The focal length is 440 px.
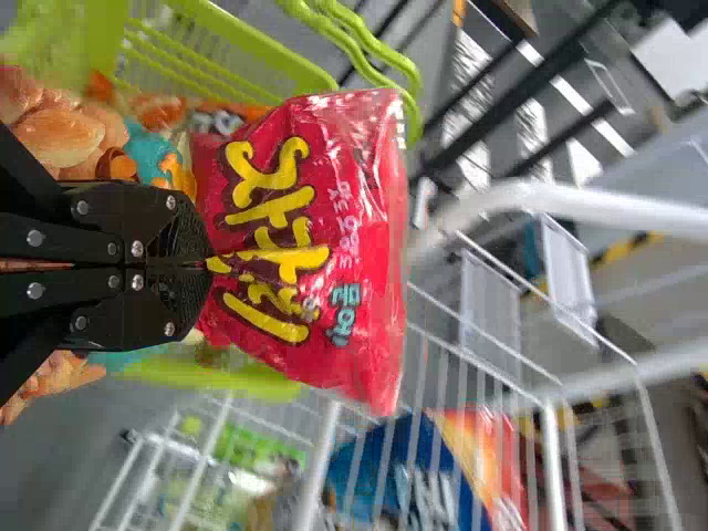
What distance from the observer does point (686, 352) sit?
0.368 metres

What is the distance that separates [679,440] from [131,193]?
4.094 ft

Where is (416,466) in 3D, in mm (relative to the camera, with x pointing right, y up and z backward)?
(52, -185, -393)

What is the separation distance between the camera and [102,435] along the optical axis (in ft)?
3.247

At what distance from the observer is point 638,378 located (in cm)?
39.7

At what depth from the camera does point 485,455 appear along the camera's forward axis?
0.395 meters

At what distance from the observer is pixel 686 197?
1.725m

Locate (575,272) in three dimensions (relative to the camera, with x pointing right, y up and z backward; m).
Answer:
(0.887, -0.040, -1.775)

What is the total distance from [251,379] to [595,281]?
6.411 ft

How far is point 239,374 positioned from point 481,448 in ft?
0.751

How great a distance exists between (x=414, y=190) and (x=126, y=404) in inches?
64.02

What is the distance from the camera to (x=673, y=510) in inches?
11.29

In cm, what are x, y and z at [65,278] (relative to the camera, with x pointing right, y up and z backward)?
(-7.1, -0.4, -10.4)

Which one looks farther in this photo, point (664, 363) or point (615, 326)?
point (615, 326)

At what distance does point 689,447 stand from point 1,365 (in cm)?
129.5

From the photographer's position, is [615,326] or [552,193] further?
[615,326]

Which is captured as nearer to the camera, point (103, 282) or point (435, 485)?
point (103, 282)

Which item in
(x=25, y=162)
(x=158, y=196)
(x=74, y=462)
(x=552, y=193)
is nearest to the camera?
(x=25, y=162)

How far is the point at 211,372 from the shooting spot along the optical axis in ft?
0.969

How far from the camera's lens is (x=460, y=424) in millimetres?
406

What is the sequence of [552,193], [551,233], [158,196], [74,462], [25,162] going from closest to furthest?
[25,162] → [158,196] → [552,193] → [74,462] → [551,233]

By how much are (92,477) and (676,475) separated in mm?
1249

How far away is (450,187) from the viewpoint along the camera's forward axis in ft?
7.822
